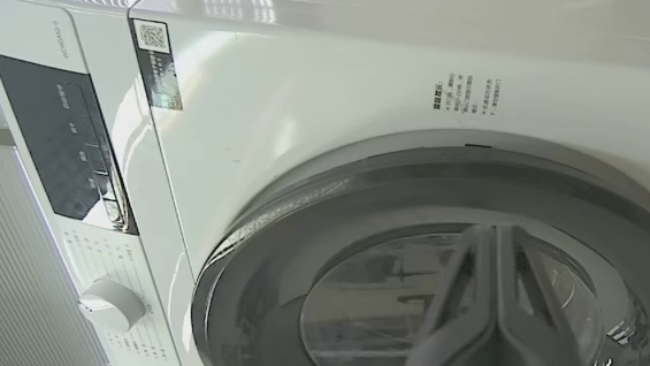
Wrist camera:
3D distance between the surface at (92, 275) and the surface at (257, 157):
22.5 cm
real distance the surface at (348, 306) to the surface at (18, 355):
188.8 cm
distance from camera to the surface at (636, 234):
37.9 cm
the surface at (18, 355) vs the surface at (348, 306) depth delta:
155.4 cm
